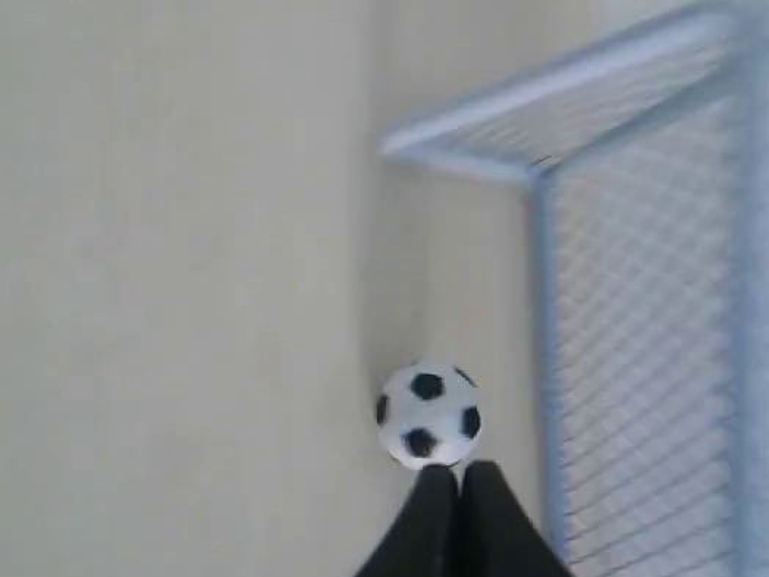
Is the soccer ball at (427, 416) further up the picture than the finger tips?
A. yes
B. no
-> A
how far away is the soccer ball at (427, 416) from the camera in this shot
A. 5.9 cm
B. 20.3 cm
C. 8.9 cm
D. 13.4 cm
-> B
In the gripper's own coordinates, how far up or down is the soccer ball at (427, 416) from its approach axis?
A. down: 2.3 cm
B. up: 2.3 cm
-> A
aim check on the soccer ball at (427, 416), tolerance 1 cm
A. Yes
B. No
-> B
